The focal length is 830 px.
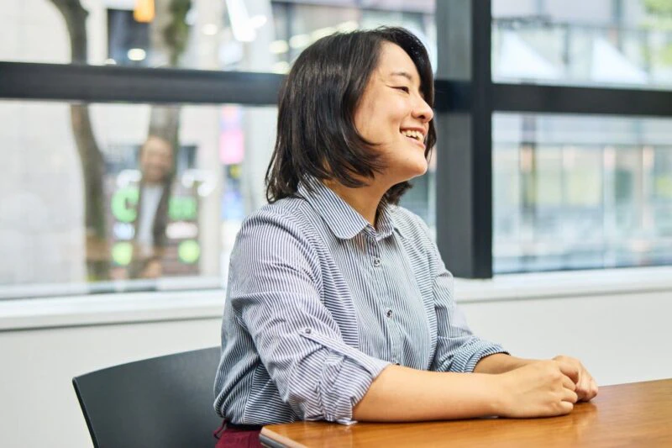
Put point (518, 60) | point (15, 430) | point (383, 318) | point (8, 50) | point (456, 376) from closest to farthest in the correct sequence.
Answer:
point (456, 376) < point (383, 318) < point (15, 430) < point (8, 50) < point (518, 60)

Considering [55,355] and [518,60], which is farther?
[518,60]

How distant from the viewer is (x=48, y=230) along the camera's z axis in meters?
2.63

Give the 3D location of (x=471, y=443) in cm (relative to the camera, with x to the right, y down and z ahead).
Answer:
(17, 27, 103)

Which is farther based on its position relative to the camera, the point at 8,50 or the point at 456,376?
the point at 8,50

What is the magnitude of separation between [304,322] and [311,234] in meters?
0.20

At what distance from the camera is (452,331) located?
163 centimetres

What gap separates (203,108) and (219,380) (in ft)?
5.17

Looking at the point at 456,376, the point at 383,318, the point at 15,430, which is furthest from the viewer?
the point at 15,430

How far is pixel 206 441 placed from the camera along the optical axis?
149cm

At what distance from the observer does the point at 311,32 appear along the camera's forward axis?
297 cm

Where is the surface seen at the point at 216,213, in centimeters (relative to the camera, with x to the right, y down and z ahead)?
(-41, -4, 286)

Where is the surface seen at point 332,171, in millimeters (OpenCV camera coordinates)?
(-7, -94, 1497)

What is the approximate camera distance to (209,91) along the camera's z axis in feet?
8.52

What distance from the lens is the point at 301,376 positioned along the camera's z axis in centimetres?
119

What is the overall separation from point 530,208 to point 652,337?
0.67m

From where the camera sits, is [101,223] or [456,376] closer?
[456,376]

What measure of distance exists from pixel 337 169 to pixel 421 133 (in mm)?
190

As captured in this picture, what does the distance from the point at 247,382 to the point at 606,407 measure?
0.56m

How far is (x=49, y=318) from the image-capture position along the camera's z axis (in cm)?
222

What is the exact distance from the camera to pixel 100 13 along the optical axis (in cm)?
268

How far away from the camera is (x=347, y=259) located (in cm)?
143

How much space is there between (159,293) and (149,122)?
0.57 m
